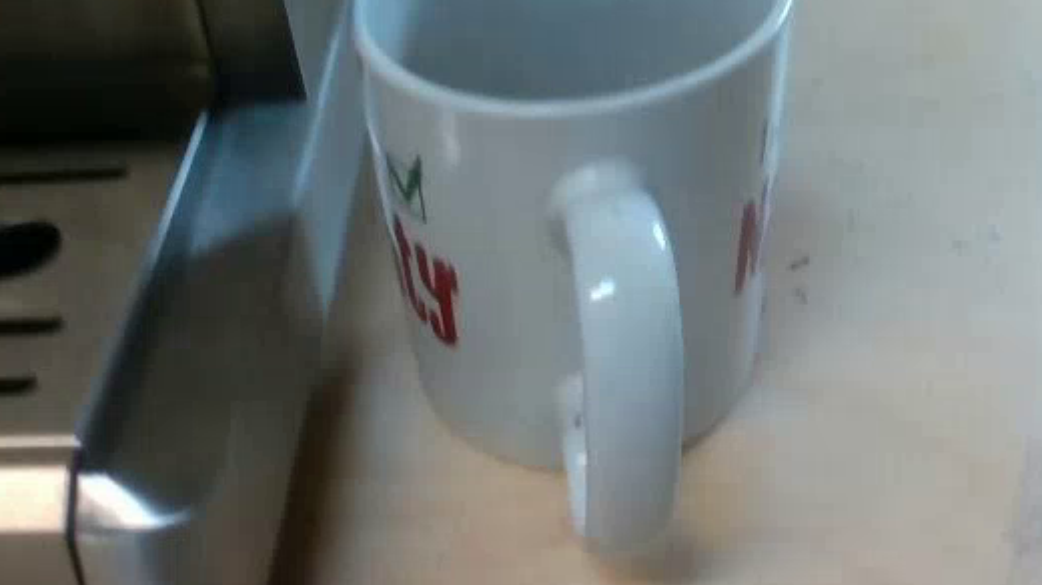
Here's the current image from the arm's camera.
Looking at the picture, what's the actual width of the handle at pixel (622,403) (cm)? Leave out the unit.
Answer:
1.6
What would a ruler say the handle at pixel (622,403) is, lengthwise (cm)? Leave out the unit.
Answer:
7.0
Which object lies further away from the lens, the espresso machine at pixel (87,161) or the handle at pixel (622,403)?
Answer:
espresso machine
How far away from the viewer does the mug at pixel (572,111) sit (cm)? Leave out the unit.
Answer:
20.1
